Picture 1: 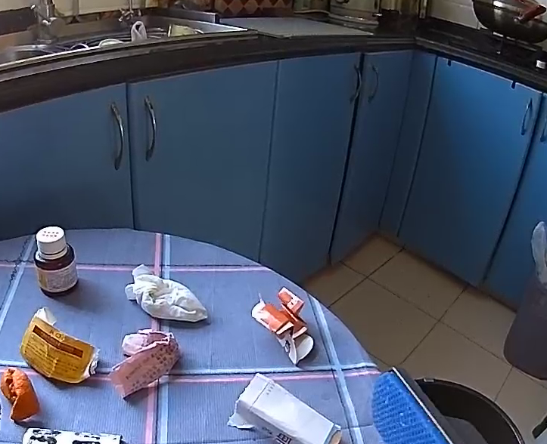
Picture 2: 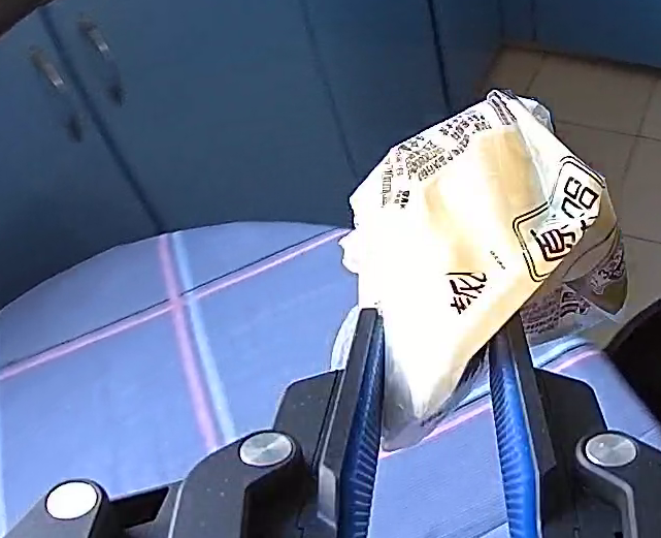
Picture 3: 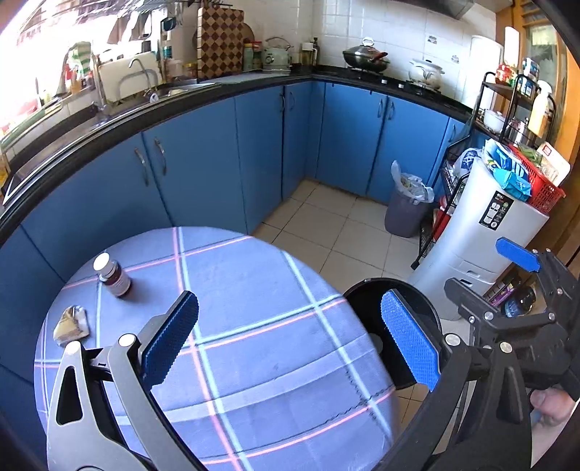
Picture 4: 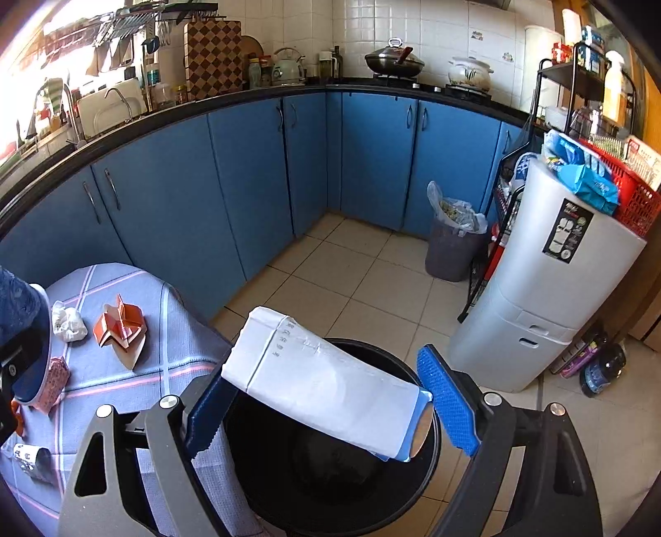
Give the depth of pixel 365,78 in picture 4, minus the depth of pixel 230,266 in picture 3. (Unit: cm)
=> 92.8 cm
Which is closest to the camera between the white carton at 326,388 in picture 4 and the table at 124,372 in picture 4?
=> the white carton
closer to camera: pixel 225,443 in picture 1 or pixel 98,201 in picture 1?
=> pixel 225,443 in picture 1
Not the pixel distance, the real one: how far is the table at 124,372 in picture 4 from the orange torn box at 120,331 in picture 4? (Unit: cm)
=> around 4.0 cm
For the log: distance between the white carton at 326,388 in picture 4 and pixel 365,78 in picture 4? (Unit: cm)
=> around 180.9 cm
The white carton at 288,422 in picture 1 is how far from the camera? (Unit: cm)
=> around 33.2 cm
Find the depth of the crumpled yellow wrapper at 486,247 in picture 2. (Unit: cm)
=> around 11.1 cm
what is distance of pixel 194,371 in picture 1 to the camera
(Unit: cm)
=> around 39.9 cm
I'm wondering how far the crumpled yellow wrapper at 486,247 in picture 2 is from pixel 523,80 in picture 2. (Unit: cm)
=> around 150.7 cm
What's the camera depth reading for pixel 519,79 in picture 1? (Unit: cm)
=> around 123.9 cm
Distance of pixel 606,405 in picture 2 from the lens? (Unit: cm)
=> around 30.3 cm
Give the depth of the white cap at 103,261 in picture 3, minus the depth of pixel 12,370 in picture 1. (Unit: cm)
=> -10.0 cm
